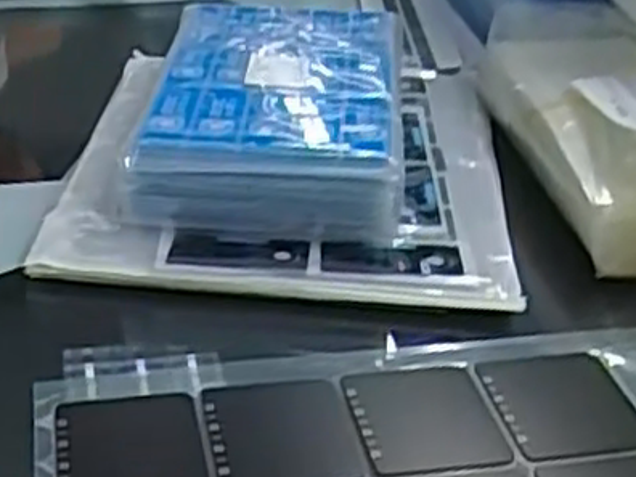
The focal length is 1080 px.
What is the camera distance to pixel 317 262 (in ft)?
1.501

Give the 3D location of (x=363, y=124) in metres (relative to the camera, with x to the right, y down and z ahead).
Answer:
(0.020, -0.050, 0.478)

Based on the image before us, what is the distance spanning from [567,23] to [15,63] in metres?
0.479

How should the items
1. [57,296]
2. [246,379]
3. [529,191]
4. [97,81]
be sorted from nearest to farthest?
[246,379] < [57,296] < [529,191] < [97,81]

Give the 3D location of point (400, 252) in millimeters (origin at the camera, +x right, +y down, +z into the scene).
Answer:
(35, 6, 464)

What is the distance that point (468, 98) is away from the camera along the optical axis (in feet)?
2.037

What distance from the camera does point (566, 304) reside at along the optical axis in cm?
45.0

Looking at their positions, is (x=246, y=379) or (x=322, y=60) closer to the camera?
(x=246, y=379)

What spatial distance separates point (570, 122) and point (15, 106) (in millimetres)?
637

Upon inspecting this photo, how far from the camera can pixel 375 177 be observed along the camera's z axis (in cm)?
45.2

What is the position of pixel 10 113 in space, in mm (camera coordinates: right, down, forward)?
(-294, -120, 1024)

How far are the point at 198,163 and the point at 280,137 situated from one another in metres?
0.039

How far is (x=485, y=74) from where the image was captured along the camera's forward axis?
62.4cm

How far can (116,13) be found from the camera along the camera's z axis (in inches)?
31.92

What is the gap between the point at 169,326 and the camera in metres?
0.452

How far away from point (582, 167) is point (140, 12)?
434 mm

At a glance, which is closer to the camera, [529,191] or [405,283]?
[405,283]

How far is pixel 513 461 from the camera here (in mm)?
368

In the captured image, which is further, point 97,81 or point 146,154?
point 97,81

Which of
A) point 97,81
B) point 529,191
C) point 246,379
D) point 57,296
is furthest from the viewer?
point 97,81

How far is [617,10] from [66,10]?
15.62 inches

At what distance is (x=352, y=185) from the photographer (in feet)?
1.496

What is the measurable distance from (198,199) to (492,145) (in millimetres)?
183
